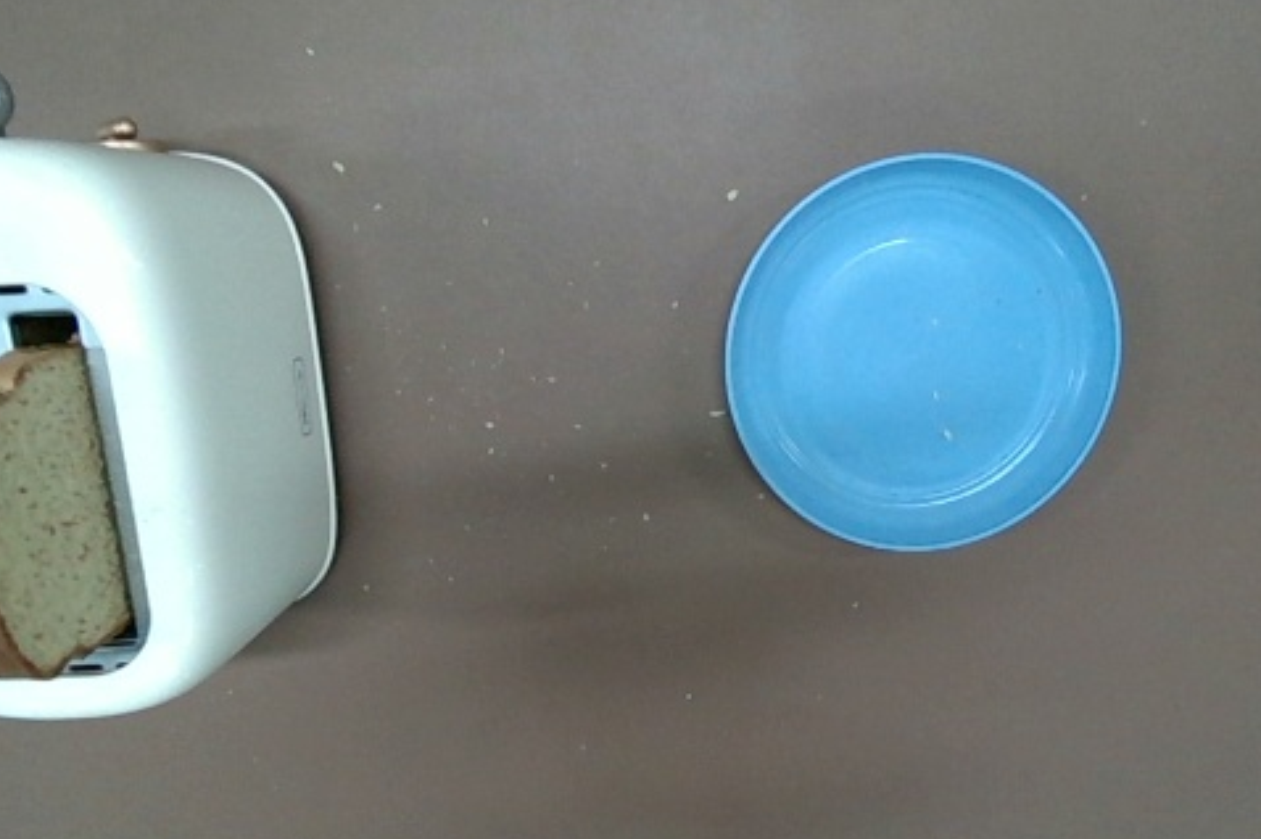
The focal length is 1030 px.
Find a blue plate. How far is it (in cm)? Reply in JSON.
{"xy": [924, 328], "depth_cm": 52.4}
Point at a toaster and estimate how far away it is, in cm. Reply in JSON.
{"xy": [143, 251], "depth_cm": 36.7}
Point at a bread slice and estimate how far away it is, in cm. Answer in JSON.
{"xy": [17, 528], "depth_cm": 33.5}
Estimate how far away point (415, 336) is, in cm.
52.7
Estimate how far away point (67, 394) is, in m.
0.363
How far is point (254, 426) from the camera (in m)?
0.436
